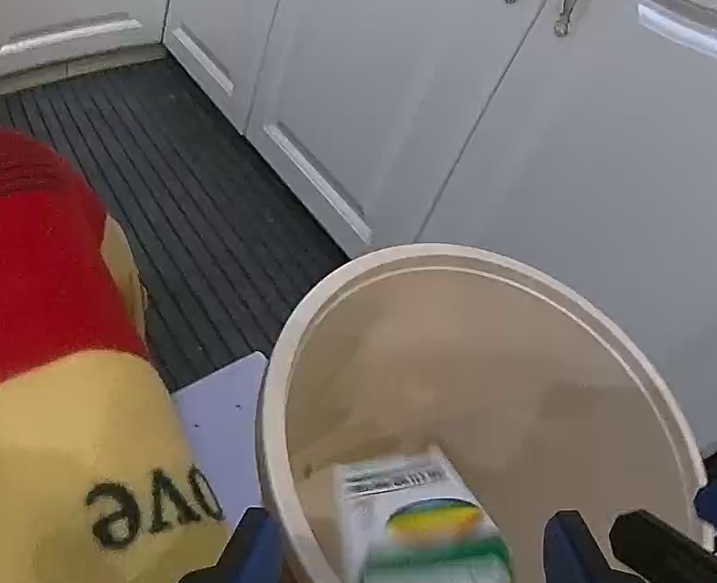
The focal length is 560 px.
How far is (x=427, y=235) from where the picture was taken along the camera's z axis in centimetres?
73.7

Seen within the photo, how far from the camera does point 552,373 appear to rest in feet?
1.219

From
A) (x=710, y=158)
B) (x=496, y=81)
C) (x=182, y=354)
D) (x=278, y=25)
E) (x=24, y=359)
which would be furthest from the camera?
(x=278, y=25)

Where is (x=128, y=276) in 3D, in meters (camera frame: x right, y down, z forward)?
(-0.162, -0.016, 0.374)

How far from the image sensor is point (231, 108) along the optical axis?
104.4 centimetres

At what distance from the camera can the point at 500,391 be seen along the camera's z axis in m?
0.400

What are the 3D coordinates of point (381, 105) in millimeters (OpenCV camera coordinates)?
(26, -254, 731)

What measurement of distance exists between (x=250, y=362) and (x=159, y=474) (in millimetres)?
403

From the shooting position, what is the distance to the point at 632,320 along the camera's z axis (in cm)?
52.8

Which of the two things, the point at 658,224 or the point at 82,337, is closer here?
the point at 82,337

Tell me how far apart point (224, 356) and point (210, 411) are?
0.295 metres

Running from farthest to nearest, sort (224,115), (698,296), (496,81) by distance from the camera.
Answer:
1. (224,115)
2. (496,81)
3. (698,296)

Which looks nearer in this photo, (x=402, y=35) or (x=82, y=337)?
(x=82, y=337)

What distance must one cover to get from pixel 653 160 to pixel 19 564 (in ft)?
1.764

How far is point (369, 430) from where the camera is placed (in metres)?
0.418

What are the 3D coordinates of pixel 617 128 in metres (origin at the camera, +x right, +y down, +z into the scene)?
(0.241, -0.165, 0.484)

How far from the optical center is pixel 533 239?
1.983 ft

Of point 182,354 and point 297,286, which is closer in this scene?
point 182,354

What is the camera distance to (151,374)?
0.164m

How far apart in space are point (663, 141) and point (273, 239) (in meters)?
0.637

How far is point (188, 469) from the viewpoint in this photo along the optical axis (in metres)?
0.145

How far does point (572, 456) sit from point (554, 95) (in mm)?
360

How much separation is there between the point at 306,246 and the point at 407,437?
0.545 meters
